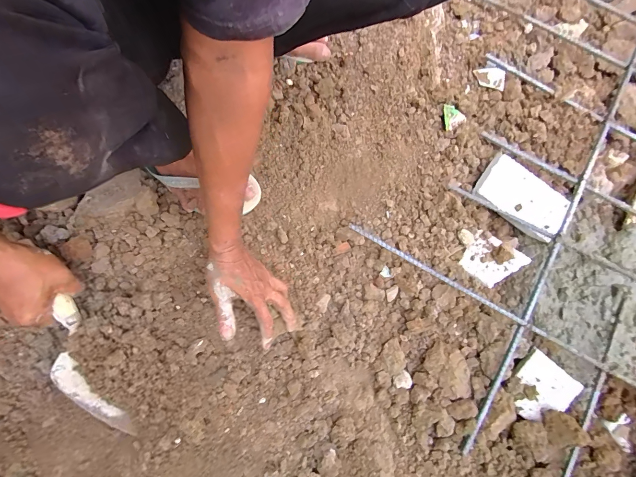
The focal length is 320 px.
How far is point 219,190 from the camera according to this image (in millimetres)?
372

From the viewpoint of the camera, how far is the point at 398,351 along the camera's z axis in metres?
0.594

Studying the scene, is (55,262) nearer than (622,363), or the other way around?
(55,262)

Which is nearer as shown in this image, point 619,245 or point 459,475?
point 459,475

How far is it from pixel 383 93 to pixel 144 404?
2.247 ft

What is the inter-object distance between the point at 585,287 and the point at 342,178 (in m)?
0.540

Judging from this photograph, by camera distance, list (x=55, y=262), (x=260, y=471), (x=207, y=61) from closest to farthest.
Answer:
(x=207, y=61), (x=55, y=262), (x=260, y=471)

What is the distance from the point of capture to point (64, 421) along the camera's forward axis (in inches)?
17.12

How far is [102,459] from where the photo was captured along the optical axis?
1.422ft

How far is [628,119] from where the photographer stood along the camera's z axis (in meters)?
0.737

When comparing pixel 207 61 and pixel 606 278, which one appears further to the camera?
pixel 606 278

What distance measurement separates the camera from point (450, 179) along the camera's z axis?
27.21 inches

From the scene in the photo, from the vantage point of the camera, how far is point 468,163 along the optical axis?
691 millimetres

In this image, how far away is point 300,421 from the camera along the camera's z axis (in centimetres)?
48.7

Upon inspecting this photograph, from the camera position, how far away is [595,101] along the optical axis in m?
0.695

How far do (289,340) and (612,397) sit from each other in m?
0.643

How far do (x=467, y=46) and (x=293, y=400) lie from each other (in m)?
0.855

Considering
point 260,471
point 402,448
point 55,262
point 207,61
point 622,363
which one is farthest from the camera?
point 622,363

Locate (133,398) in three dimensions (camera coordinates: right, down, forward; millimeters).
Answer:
(-245, 211, 418)

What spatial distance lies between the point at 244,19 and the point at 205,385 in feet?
1.433

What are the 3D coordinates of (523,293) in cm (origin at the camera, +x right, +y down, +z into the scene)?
(43.6, 11.8, 67.1)

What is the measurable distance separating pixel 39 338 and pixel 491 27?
1068mm

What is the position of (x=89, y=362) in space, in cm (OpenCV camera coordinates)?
(-29.7, 16.1, 41.1)
